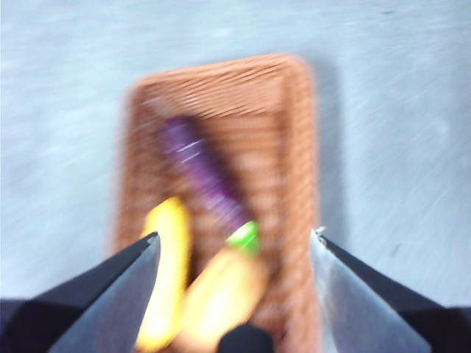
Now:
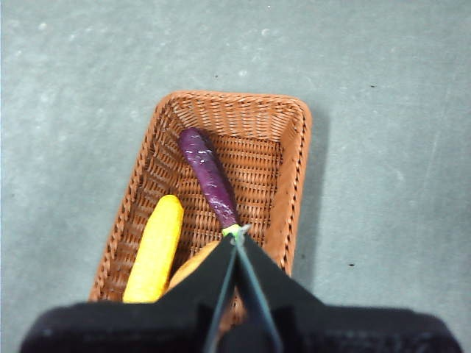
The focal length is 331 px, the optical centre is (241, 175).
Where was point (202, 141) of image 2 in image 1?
[186, 132]
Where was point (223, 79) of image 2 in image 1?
[201, 46]
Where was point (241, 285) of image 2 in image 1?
on the gripper
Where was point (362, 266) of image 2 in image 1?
[410, 247]
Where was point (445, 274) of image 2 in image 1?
out of view
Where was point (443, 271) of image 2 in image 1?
out of view
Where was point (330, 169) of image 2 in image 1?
[350, 134]
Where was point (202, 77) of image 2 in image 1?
[175, 49]
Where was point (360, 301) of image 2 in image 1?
hidden
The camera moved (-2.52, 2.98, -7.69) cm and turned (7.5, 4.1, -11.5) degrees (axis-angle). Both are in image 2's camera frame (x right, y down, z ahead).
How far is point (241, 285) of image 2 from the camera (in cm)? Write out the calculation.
In image 1: it moves with the camera, so can't triangulate
Depth by eye: about 11.0 cm
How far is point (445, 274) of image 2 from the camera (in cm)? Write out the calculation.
In image 1: out of view, so can't triangulate
Depth by eye: about 34.8 cm
